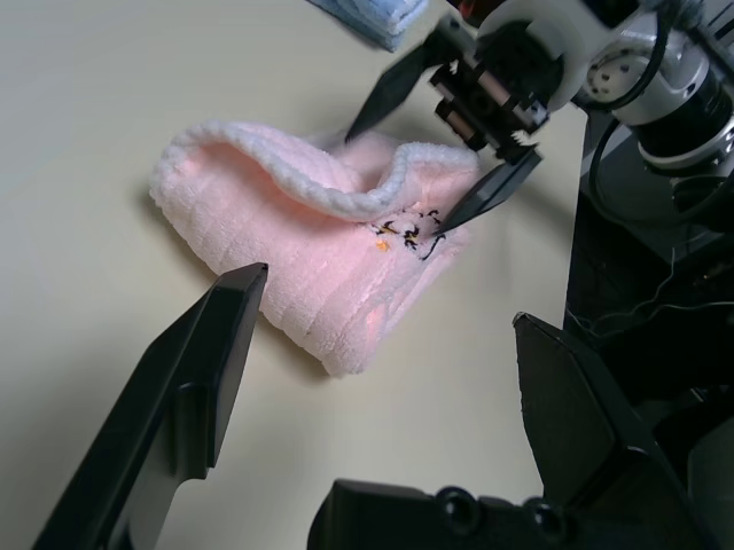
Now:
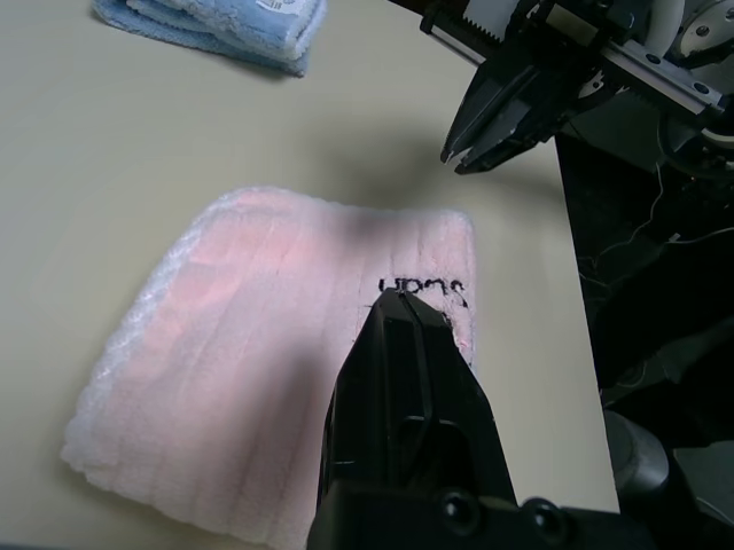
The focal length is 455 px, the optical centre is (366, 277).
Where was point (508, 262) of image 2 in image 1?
[509, 236]
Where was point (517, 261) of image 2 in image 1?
[517, 238]
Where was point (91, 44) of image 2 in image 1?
out of view
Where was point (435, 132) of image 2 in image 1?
hidden
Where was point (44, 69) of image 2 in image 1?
out of view
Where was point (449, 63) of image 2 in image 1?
hidden
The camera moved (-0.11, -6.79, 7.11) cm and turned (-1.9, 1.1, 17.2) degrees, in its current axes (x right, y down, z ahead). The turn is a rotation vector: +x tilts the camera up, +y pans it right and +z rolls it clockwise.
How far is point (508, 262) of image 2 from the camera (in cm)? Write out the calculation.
In image 1: (509, 236)
Lens distortion: small
With the camera's turn undone = (509, 236) rotated by (1.9, -1.1, -17.2) degrees = (480, 182)
Disparity in y = 182 - 262 = -80 px
Pixels from centre = 182 - 277 = -95 px
Depth = (focal length * move down - pixels from centre * move ahead) / disparity = (455 * (-6.79) - (-95) * 7.11) / (-80) = (-3089.45 - (-675.45)) / (-80) = -2414 / (-80) = 30.2 cm
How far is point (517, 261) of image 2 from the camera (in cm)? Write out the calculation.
In image 1: (517, 238)
Lens distortion: small
With the camera's turn undone = (517, 238) rotated by (1.9, -1.1, -17.2) degrees = (488, 182)
Disparity in y = 182 - 261 = -79 px
Pixels from centre = 182 - 277 = -95 px
Depth = (focal length * move down - pixels from centre * move ahead) / disparity = (455 * (-6.79) - (-95) * 7.11) / (-79) = (-3089.45 - (-675.45)) / (-79) = -2414 / (-79) = 30.6 cm
